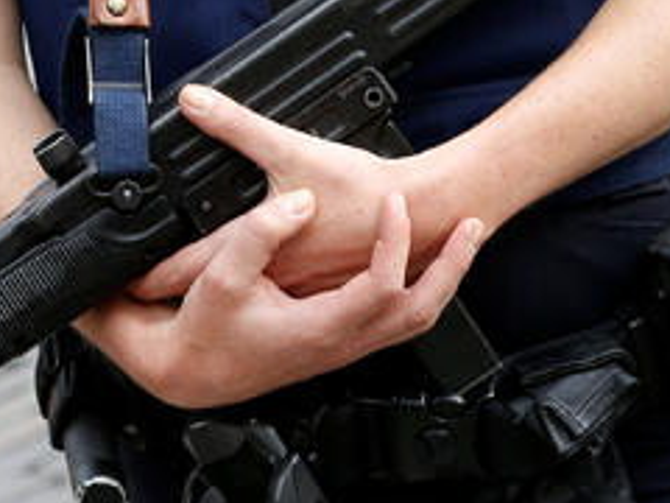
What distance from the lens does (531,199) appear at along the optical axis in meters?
2.14

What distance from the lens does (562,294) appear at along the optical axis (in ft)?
7.50

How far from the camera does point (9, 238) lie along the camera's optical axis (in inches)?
87.0

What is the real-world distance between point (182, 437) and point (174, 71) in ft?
1.13

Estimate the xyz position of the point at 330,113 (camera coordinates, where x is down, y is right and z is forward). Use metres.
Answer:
(-0.12, 0.00, 2.18)

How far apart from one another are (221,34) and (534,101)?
30 centimetres

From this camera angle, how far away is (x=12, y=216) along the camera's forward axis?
7.29ft

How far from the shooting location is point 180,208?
86.1 inches

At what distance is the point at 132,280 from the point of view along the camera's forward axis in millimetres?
2223

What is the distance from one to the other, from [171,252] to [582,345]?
38 centimetres

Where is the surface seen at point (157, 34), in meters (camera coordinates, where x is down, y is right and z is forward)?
(-0.20, -0.16, 2.26)

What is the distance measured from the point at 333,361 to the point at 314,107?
0.75 ft

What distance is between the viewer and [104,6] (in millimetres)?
2159

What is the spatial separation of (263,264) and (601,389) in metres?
0.35

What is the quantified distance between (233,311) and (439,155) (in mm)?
219

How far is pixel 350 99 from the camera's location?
2178mm

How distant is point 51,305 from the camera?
7.26ft

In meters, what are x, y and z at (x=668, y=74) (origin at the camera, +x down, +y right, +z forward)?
(-0.15, 0.29, 2.16)
